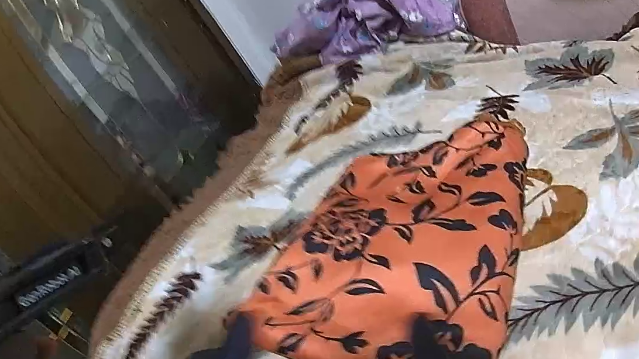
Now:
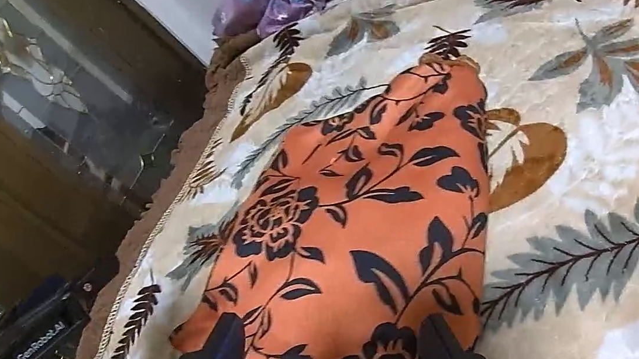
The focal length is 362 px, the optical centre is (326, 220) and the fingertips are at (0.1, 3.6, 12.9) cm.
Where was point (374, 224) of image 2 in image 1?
[436, 244]
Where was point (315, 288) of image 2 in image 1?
[379, 288]
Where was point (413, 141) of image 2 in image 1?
[470, 184]
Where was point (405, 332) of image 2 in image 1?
[454, 328]
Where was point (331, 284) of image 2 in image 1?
[394, 286]
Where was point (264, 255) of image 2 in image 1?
[331, 256]
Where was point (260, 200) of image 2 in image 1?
[330, 210]
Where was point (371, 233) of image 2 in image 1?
[433, 251]
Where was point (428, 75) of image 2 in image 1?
[485, 131]
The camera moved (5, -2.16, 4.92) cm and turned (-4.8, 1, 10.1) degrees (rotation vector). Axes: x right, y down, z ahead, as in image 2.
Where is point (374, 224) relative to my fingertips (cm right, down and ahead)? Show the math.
Same point in image 1: (436, 244)
Lens distortion: too large to triangulate
Estimated depth ≈ 22.4 cm
Right of the camera = (x - centre x) · depth / focal length = (374 - 326) · 22.4 / 362 = 3.0 cm
Down from the camera = (y - centre y) · depth / focal length = (224 - 220) · 22.4 / 362 = 0.2 cm
From the fingertips = (right, down, depth) - fingertips = (3.0, 0.2, 22.4) - (0.1, 3.6, 12.9) = (2.9, -3.4, 9.5) cm
If I closed now, would that point be between the fingertips? no
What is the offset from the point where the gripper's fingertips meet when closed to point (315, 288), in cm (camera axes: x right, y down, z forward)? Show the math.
Same point in image 1: (379, 288)
Lens distortion: small
With the camera's turn undone = (379, 288) rotated by (4.8, -1, -10.1) degrees = (380, 247)
Parallax in x = 380 - 315 = 65 px
Pixels from centre = 380 - 326 = 54 px
Depth = (focal length · move right - pixels from centre · move ahead) / parallax = (362 · 5 - 54 · 4.92) / 65 = (1810 - 265.68) / 65 = 1544.32 / 65 = 23.8 cm
Right of the camera = (x - centre x) · depth / focal length = (315 - 326) · 23.8 / 362 = -0.7 cm
Down from the camera = (y - centre y) · depth / focal length = (288 - 220) · 23.8 / 362 = 4.5 cm
From the fingertips = (right, down, depth) - fingertips = (-0.7, 4.5, 23.8) - (0.1, 3.6, 12.9) = (-0.8, 0.9, 10.9) cm
If I closed now, would that point be between the fingertips? no
